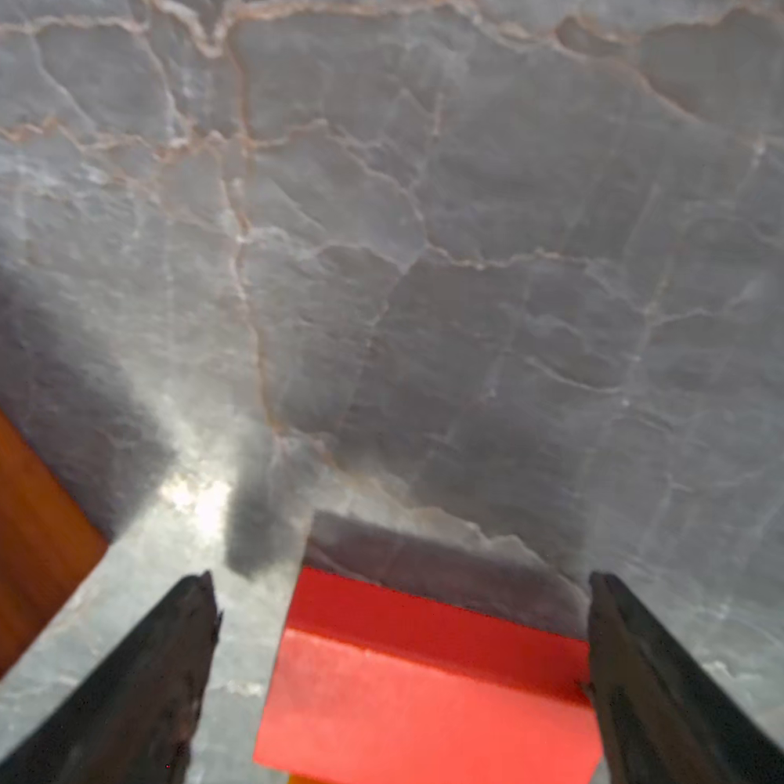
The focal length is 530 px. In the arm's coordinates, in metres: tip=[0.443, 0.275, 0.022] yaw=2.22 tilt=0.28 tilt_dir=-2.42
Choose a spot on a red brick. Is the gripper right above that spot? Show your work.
Red brick: at (426, 702)
Where the gripper would land: (392, 616)
Offset right in the picture ≈ 0.007 m
Offset up in the picture ≈ -0.011 m
Picture right, in the arm's axes = (cos(yaw), sin(yaw)) = (cos(2.22), sin(2.22)) = (-0.605, 0.797)
Picture up, in the arm's axes = (-sin(yaw), cos(yaw)) = (-0.797, -0.605)
Move = offset right × picture right + offset up × picture up = 0.007 × (-0.605, 0.797) + (-0.011) × (-0.797, -0.605) = (0.005, 0.012) m
Target = tip + move = (0.443, 0.275) + (0.005, 0.012) = (0.448, 0.287) m
Distance to move = √(0.005² + 0.012²) = 0.013 m
Lined up (within 0.02 m)? 0.013 < 0.02, so yes
